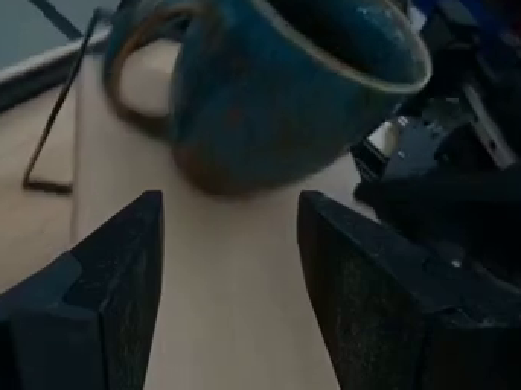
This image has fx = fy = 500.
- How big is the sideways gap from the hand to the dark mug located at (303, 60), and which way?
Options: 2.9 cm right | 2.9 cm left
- 2.9 cm right
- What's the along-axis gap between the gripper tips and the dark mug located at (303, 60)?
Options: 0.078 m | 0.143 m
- 0.078 m
